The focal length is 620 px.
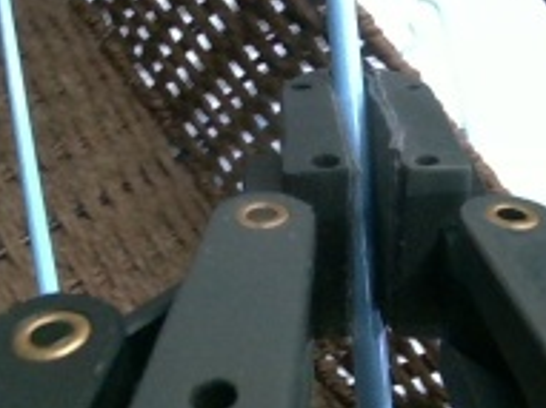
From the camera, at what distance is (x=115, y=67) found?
28.3 centimetres

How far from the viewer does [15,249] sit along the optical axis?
0.22 meters

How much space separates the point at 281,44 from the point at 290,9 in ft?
0.04

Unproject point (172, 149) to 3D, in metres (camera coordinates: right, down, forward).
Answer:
(-0.044, -0.024, 0.278)

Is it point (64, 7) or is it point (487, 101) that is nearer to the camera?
point (64, 7)

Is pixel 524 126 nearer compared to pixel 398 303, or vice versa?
pixel 398 303

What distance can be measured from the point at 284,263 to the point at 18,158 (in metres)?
0.20

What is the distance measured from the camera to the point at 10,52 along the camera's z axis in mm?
255

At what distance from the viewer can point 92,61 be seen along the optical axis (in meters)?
0.28

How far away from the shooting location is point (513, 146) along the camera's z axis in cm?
44.7

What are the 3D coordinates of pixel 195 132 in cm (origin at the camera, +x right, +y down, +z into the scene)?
(-3.3, -3.1, 26.8)

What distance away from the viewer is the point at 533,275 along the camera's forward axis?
6.6 centimetres

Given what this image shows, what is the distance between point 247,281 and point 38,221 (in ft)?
0.59

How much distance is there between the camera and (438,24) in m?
0.48

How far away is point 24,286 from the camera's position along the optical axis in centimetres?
21.7

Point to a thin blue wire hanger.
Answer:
[338, 12]

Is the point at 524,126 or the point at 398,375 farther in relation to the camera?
the point at 524,126

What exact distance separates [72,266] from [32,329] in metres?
0.17
